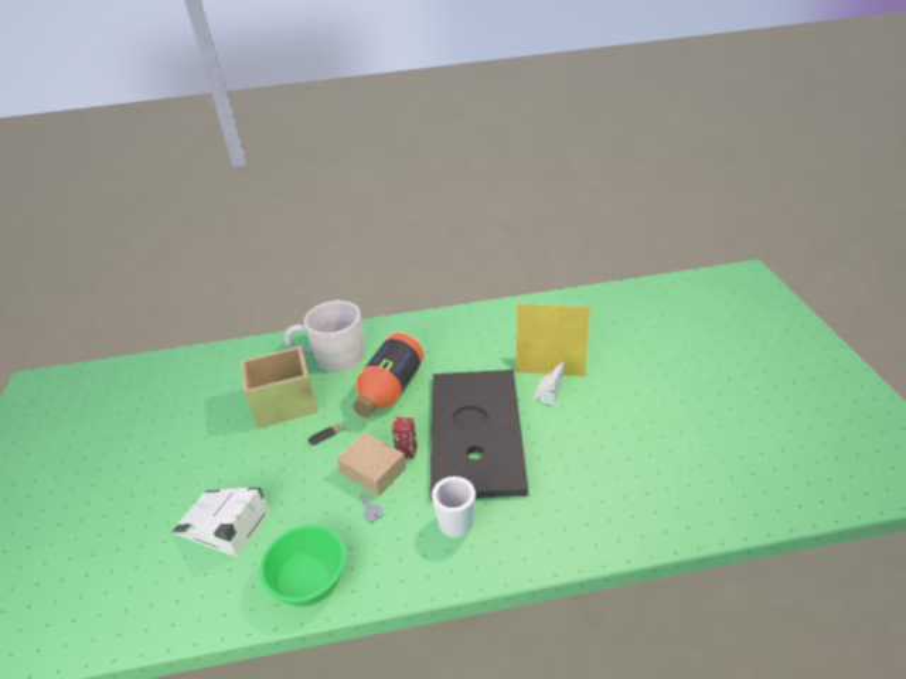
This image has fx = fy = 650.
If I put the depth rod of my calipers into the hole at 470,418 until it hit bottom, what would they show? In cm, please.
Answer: 0.7
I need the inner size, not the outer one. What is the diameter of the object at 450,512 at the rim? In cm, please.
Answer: 3.9
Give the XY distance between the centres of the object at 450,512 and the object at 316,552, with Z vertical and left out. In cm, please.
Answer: 17.8
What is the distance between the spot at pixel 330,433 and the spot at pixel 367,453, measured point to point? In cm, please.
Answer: 8.8
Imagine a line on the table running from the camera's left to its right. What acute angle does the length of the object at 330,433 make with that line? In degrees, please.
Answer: 34
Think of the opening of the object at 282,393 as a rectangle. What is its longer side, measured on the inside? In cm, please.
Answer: 7.6
